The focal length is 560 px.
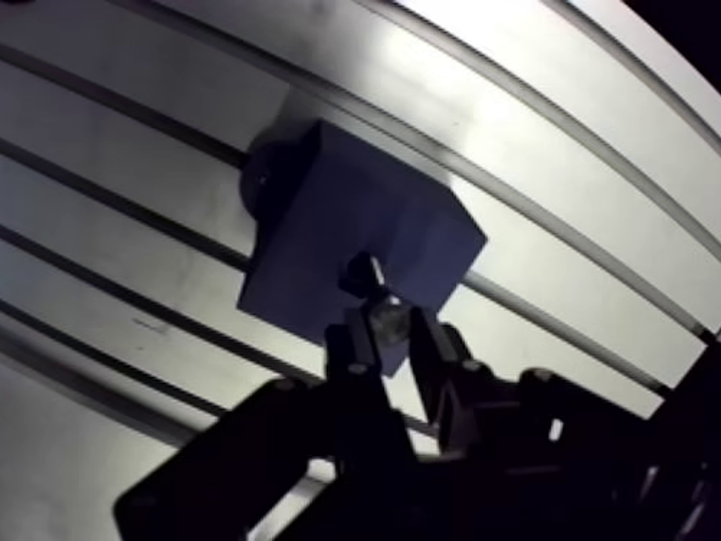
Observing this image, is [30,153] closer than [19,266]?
Yes

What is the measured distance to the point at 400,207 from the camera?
0.679ft

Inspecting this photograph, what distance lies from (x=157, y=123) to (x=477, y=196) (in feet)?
0.55

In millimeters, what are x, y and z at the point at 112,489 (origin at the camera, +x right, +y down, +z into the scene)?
(-171, 157, 340)

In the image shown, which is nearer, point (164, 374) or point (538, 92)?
point (538, 92)

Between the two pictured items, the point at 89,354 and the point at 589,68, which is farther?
the point at 89,354

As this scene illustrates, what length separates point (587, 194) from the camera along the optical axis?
28.3 centimetres

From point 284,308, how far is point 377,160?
75 mm

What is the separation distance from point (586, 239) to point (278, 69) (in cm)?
19.3

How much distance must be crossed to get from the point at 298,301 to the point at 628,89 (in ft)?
0.67

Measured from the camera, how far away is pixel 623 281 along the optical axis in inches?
12.32

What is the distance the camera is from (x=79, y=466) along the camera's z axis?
12.97 inches

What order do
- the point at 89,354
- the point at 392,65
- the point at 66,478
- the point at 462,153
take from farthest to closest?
the point at 66,478 > the point at 89,354 > the point at 462,153 > the point at 392,65

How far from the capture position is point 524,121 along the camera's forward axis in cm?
26.5

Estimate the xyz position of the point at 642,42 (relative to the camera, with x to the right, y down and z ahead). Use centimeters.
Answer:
(15.3, -11.9, 24.9)

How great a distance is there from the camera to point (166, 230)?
0.28 meters

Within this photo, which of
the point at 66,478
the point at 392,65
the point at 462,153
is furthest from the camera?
the point at 66,478

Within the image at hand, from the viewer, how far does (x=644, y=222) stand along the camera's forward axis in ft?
0.96

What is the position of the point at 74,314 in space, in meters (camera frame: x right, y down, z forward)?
(-0.168, 0.026, 0.294)

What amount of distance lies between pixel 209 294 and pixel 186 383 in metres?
0.07

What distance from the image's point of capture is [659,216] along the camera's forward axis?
0.29 metres

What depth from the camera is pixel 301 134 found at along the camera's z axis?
25.9cm

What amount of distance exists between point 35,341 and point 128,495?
0.885 ft
